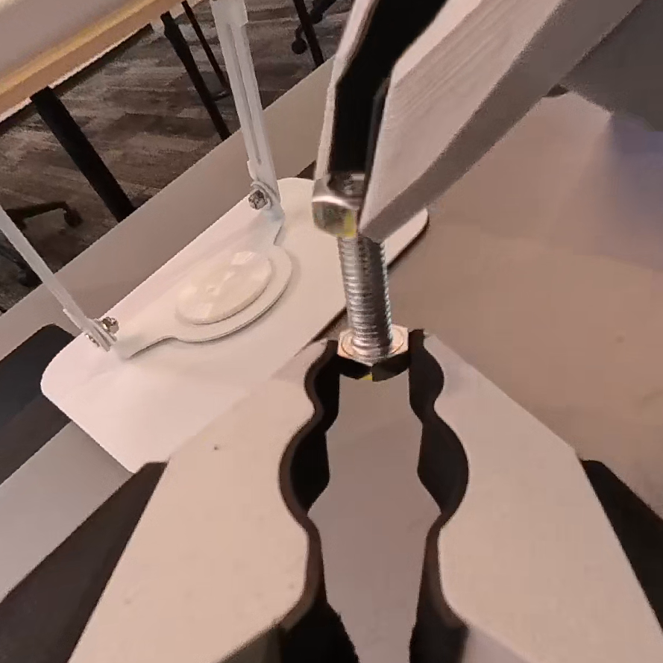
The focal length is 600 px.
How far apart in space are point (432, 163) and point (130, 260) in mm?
409

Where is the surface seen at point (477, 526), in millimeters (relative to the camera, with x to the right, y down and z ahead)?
(20, 27, 78)

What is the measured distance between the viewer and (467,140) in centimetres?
10.1

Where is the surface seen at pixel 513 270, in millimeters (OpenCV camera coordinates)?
(93, -28, 302)

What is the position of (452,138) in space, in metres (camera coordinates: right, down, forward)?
(0.020, -0.030, 0.100)

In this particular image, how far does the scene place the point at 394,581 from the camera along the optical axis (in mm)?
204

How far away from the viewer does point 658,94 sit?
11.5 centimetres

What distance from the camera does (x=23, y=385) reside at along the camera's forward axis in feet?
1.317

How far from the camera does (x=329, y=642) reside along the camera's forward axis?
19.3 cm

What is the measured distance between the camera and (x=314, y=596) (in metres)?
0.070

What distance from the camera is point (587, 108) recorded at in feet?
1.268

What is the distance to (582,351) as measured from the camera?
0.809ft

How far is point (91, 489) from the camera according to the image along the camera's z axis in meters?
0.301
